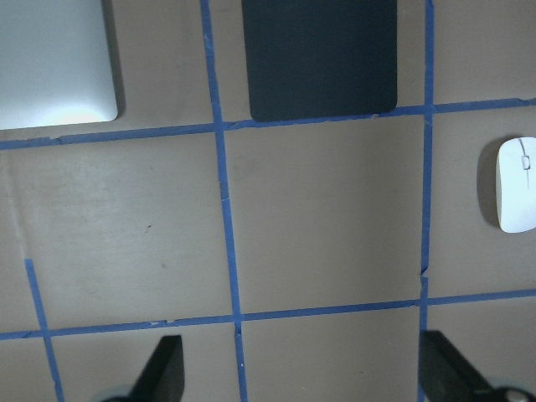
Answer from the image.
1. The distance from the gripper fingertips to the mouse is what? Say it as you would aloud.
sixteen inches
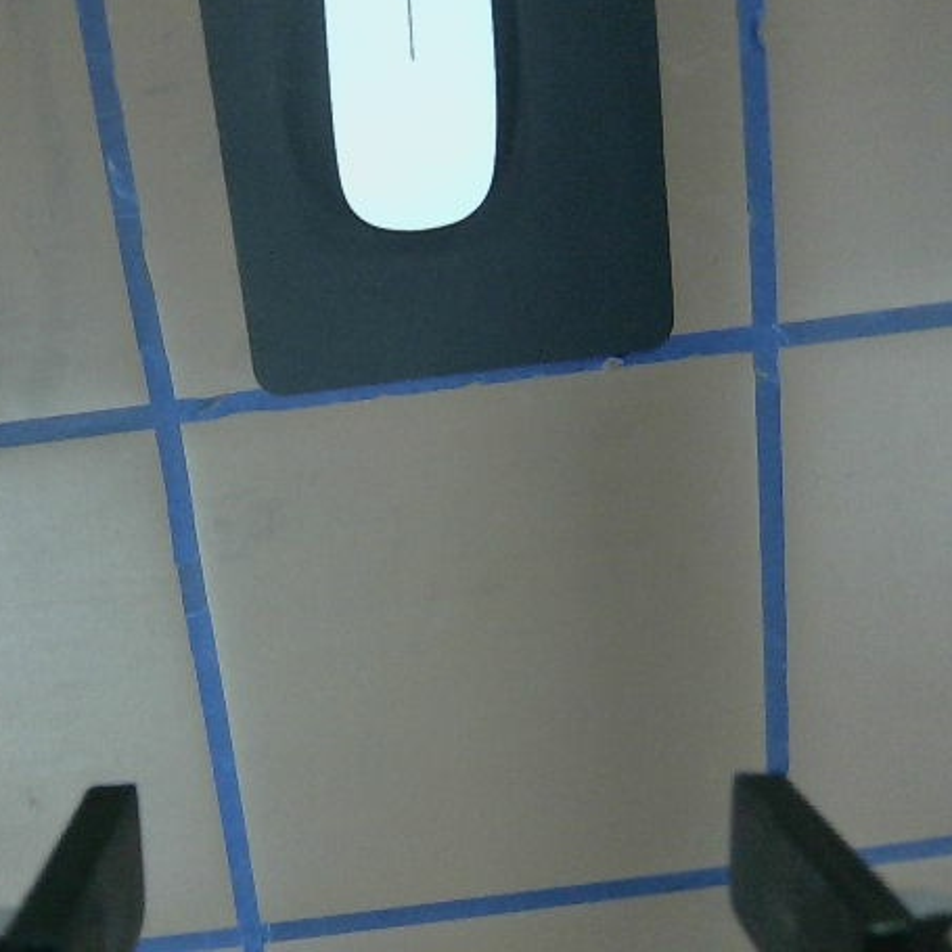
2. The distance from the gripper fingertips to the mouse is what? Say it as you would aloud.
eleven inches
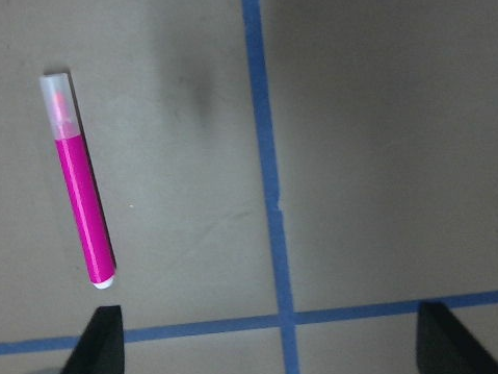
3. The distance from the gripper fingertips to the pen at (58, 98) is what? Say it as you would aloud.
seven inches
